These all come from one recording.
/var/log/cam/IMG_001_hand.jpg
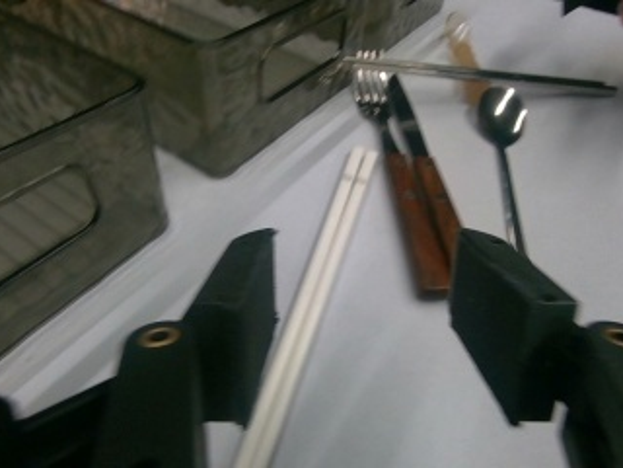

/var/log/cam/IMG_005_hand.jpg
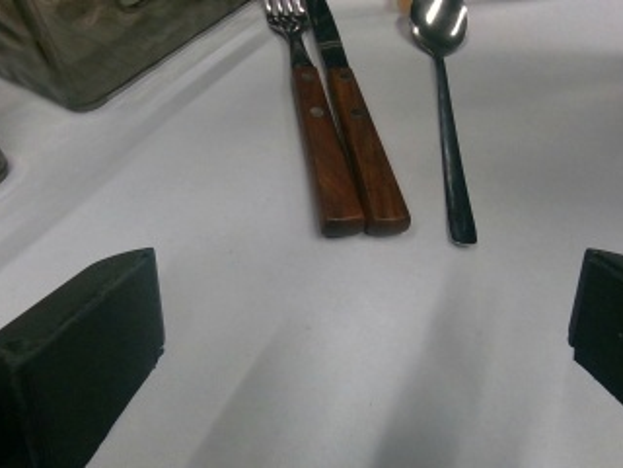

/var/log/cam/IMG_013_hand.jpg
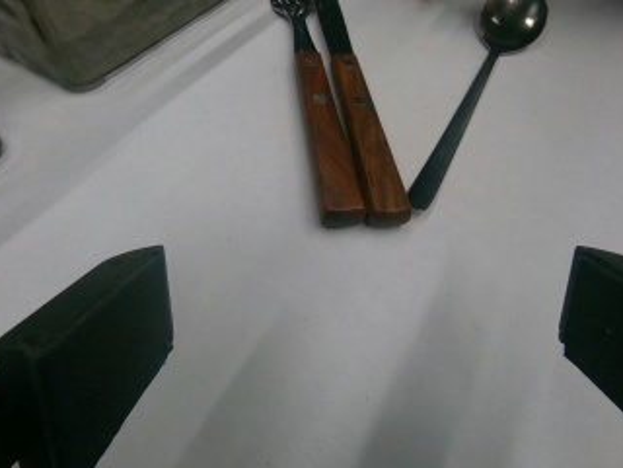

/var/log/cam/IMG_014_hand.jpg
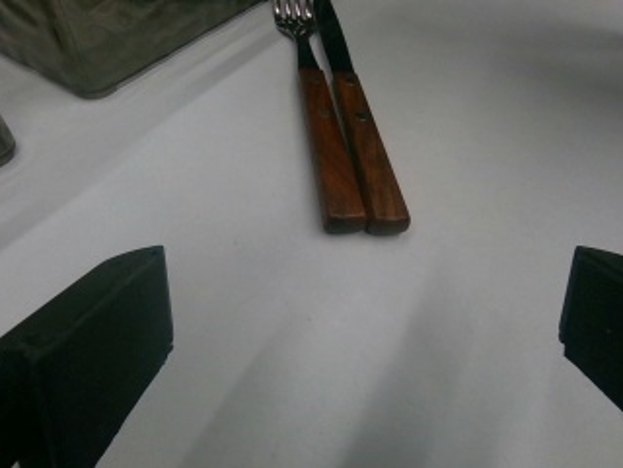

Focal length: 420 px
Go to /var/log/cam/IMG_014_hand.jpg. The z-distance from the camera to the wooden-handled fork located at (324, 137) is 18.1cm.
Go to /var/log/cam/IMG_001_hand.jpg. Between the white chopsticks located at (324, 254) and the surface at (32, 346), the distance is 12.6cm.
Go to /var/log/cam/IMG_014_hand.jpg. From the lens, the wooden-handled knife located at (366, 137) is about 18.4cm away.
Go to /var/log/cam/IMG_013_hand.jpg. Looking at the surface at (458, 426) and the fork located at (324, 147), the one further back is the fork located at (324, 147).
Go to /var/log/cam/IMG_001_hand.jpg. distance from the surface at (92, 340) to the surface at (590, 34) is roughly 51.9cm
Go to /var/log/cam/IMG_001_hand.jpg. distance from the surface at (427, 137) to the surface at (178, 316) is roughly 19.4cm
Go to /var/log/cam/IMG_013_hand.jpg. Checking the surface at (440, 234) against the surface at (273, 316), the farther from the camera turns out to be the surface at (440, 234).
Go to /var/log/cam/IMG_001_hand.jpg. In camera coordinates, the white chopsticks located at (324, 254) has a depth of 20.8cm.
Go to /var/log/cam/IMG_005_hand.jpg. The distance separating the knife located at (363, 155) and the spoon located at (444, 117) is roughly 5.9cm.
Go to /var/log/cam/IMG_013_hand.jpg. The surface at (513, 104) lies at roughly 20.8cm from the camera.
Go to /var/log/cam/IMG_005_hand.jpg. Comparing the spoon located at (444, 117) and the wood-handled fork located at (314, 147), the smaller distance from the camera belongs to the wood-handled fork.
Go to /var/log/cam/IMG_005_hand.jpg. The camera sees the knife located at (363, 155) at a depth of 17.0cm.
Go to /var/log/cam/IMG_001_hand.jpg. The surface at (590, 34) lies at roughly 42.5cm from the camera.
